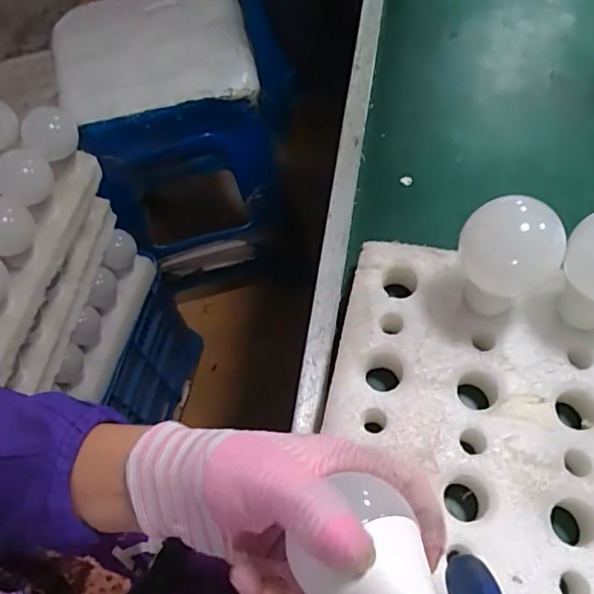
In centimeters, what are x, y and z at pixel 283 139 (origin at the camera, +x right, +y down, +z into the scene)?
(-2.9, -33.0, 121.2)

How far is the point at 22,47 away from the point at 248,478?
176.8 centimetres

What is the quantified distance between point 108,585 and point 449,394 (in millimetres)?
269

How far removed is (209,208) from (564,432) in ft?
3.61

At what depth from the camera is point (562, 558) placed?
308mm

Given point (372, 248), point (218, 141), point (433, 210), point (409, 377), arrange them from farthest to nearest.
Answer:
point (218, 141) → point (433, 210) → point (372, 248) → point (409, 377)

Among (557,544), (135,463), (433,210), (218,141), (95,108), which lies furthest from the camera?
(218,141)

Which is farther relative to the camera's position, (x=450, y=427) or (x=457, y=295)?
(x=457, y=295)

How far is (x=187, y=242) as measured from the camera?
106.6cm

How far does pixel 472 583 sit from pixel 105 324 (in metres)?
0.73

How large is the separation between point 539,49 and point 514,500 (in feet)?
1.42

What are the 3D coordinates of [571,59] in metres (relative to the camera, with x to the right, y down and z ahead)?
(0.254, -0.219, 0.541)

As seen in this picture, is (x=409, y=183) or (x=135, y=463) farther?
(x=409, y=183)

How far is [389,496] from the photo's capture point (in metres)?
0.24

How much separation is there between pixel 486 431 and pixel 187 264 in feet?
2.73

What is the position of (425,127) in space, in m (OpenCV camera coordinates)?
(0.114, -0.149, 0.511)

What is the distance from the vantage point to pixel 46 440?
0.29 m

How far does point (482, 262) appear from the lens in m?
0.34

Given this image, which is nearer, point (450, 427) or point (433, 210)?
point (450, 427)

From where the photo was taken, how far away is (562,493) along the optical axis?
32.6 centimetres

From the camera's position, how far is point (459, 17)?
1.883 feet

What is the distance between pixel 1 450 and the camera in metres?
0.28

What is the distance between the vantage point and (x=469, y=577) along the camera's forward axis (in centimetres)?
20.2
